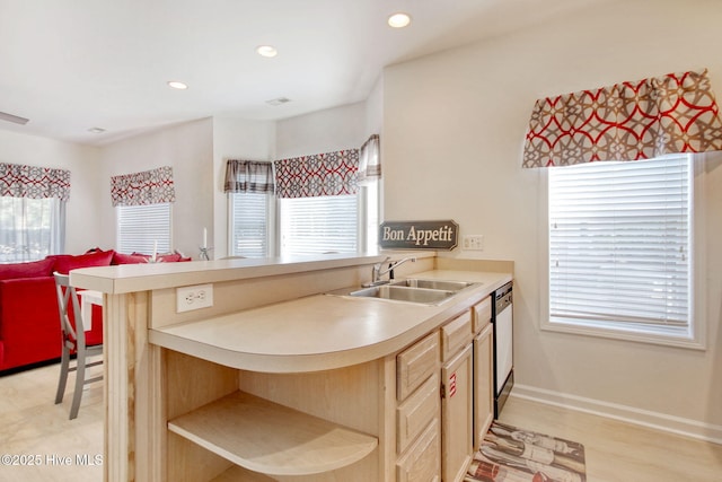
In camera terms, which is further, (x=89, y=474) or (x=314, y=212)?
(x=314, y=212)

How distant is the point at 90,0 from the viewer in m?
2.22

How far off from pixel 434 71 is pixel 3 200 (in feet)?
19.7

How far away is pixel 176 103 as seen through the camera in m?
3.95

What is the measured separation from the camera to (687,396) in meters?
2.09

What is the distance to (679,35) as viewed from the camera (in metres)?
2.10

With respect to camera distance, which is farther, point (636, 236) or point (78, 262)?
point (78, 262)

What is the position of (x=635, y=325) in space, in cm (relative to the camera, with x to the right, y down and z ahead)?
(180, 55, 225)

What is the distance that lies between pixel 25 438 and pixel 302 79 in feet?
11.1

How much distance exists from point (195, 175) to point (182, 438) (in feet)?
13.4

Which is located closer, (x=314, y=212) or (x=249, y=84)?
(x=249, y=84)

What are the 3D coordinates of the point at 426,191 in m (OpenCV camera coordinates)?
(0.57, -0.43, 2.96)

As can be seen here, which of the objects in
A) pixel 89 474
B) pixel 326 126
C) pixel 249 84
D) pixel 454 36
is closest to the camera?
pixel 89 474

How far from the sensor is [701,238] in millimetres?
2049

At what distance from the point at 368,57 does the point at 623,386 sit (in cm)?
311

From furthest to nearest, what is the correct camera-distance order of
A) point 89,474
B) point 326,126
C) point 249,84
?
point 326,126 → point 249,84 → point 89,474

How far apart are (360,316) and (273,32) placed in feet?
7.83

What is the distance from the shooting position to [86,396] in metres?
2.55

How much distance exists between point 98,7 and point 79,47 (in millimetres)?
709

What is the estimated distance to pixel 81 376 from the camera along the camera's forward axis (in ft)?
7.39

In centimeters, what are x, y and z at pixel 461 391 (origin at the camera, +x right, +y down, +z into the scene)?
(46, 68, 155)

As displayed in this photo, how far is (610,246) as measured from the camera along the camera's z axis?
232 centimetres

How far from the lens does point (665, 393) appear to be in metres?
2.15
